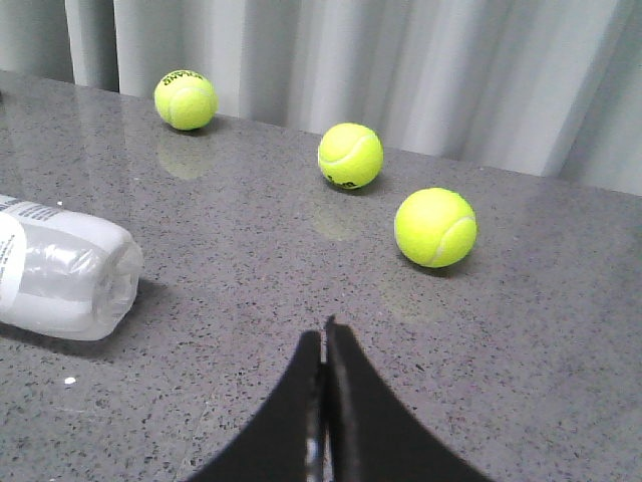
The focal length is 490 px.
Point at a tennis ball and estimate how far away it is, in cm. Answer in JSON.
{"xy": [435, 225], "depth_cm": 39.0}
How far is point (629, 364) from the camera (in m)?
0.36
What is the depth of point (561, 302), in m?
0.41
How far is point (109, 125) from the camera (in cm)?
56.8
